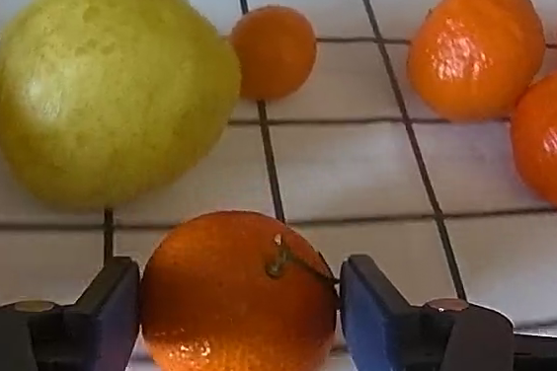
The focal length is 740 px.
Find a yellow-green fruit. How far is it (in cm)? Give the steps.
Pixel: (114, 87)
Edges: (4, 156), (208, 21)
Span in pixels = √((208 - 4)² + (156 - 21)²) = 245 px
Physical span ≈ 6.2 cm
Depth = focal length × physical span / span in pixels = 740 × 6.2 / 245 = 18.7 cm
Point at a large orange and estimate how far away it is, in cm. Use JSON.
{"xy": [234, 296], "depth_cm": 13.6}
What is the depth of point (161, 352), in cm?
14.1
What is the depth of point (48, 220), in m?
0.20
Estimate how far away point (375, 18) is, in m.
0.28
